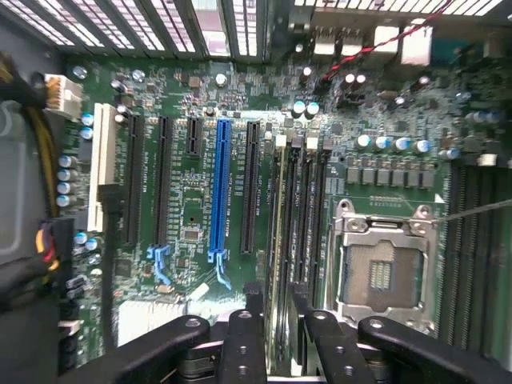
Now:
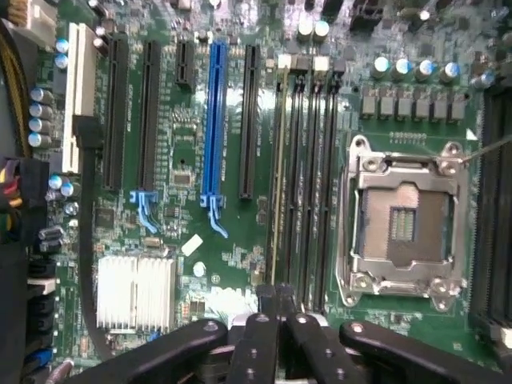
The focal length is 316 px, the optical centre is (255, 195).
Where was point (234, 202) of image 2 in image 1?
[236, 254]
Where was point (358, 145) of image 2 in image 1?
[343, 207]
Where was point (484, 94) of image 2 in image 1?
[451, 163]
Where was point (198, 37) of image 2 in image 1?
[205, 111]
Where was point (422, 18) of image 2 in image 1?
[398, 102]
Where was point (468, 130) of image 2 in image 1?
[436, 194]
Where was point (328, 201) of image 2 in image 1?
[317, 255]
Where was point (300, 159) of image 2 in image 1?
[293, 219]
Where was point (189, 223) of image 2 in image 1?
[197, 273]
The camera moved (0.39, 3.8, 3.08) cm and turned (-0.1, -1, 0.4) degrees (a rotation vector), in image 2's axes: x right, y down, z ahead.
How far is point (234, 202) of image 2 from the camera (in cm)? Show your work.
Match in image 1: (236, 254)
Lens distortion: small
Corrected for the turn = (236, 254) rotated by (0.1, 1, -0.4) degrees = (242, 253)
Disparity in y = 253 - 202 = 51 px
Pixels from centre = 253 - 195 = 58 px
Depth = (focal length * move down - pixels from centre * move ahead) / disparity = (316 * 3.8 - 58 * 3.08) / 51 = (1200.8 - 178.64) / 51 = 1022.16 / 51 = 20.0 cm
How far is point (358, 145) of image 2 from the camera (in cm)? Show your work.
Match in image 1: (343, 207)
Lens distortion: small
Corrected for the turn = (343, 207) rotated by (0.1, 1, -0.4) degrees = (349, 206)
Disparity in y = 206 - 145 = 61 px
Pixels from centre = 206 - 195 = 11 px
Depth = (focal length * move down - pixels from centre * move ahead) / disparity = (316 * 3.8 - 11 * 3.08) / 61 = (1200.8 - 33.88) / 61 = 1166.92 / 61 = 19.1 cm
